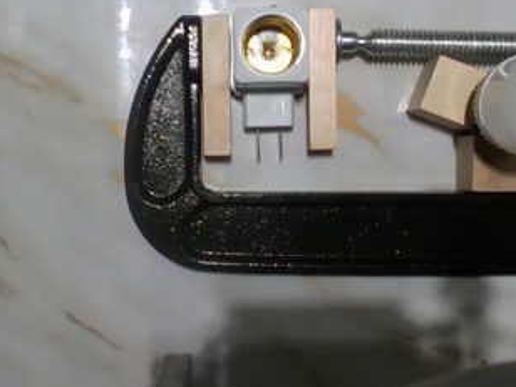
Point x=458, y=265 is 16 millimetres above the tabletop.
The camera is 425 millimetres above the tabletop.
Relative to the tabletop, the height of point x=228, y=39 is 27 millimetres.
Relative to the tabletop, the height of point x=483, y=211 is 17 millimetres.
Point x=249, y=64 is 41 millimetres above the tabletop.
